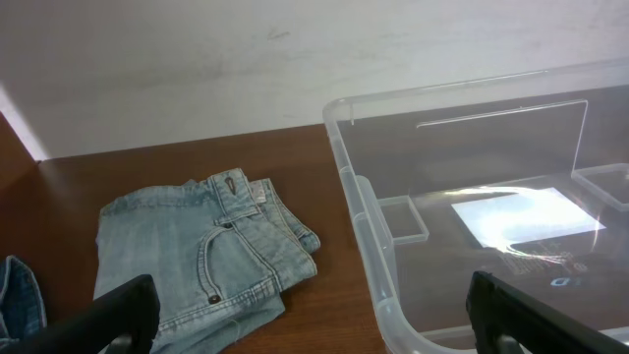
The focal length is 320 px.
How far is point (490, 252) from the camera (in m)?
0.307
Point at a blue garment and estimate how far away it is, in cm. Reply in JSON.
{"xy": [195, 234], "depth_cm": 34.2}
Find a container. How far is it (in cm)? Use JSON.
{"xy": [484, 161], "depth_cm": 38.1}
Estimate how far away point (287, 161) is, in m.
0.519
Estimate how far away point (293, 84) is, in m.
0.590
